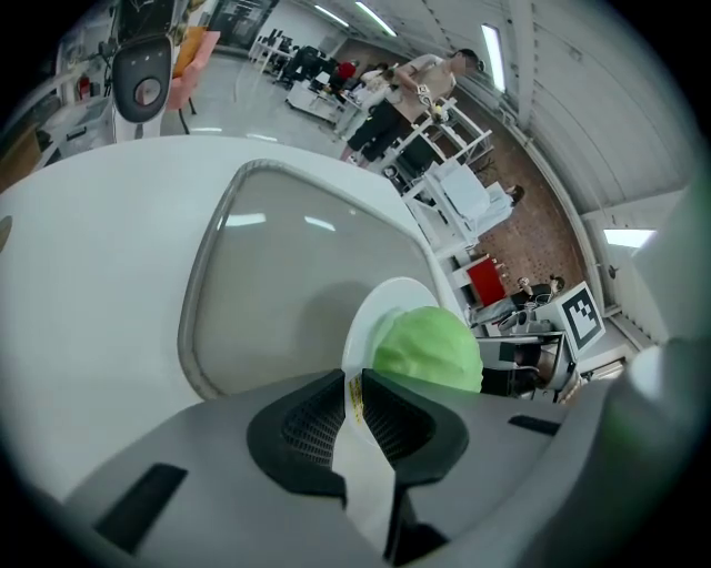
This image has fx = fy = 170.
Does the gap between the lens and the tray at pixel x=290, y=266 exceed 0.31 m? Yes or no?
No.

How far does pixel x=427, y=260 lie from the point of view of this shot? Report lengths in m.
About 0.355 m.

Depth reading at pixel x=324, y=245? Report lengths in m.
About 0.183 m.

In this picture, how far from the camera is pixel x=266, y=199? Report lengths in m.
About 0.155 m.

